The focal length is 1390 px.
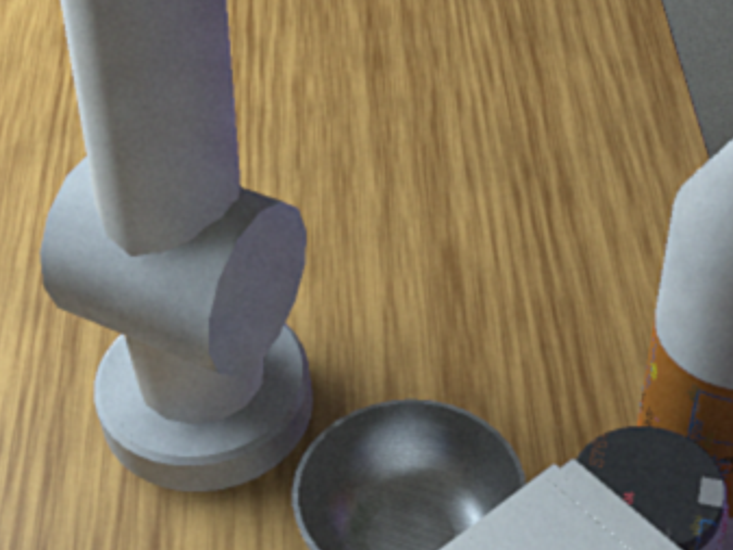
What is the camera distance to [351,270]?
3.236 feet

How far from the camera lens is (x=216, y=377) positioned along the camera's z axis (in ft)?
2.71

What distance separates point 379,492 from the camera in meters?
0.85

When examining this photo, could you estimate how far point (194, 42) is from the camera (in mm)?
677

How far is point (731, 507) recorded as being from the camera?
2.537 feet

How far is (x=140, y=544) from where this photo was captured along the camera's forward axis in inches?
32.85

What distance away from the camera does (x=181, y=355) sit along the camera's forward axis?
0.78 meters
